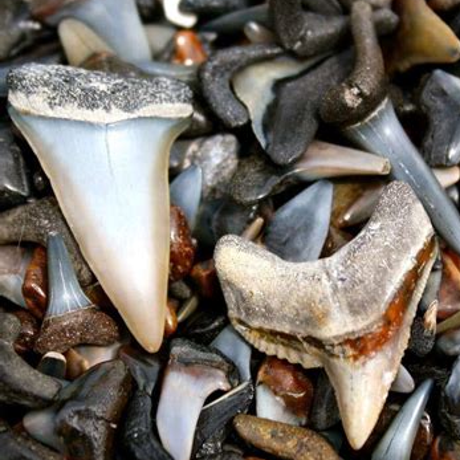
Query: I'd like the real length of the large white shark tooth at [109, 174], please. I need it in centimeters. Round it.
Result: 3 centimeters
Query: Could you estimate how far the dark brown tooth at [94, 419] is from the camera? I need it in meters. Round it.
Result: 0.11 meters
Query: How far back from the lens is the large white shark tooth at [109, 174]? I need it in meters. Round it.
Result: 0.12 meters
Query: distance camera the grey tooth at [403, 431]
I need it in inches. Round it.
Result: 4 inches
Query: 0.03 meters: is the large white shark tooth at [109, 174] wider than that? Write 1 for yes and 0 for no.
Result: 0
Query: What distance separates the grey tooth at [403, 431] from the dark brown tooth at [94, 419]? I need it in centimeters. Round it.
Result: 3 centimeters
